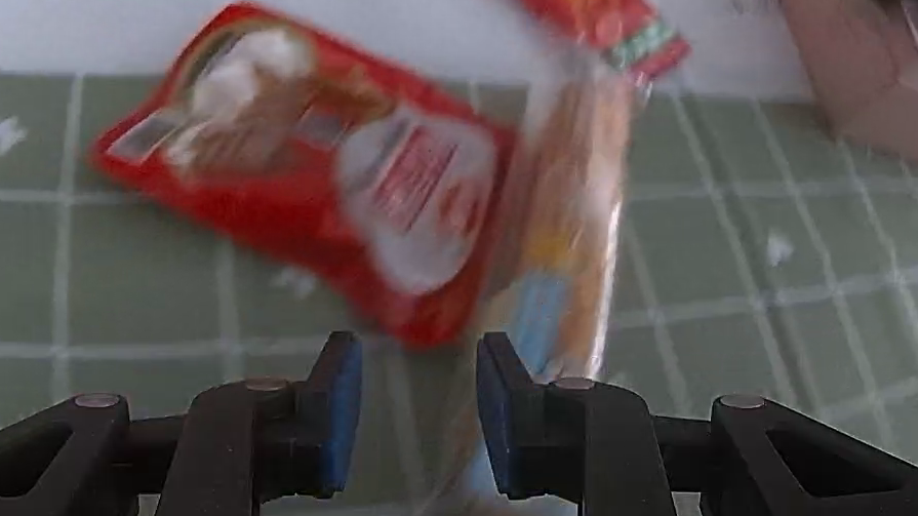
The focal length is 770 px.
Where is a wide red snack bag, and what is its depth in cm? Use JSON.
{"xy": [317, 152], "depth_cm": 22.3}
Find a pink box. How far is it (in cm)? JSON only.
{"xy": [881, 92], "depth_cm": 30.3}
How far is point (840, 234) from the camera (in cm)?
29.7
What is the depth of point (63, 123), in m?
0.23
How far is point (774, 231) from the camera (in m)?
0.29
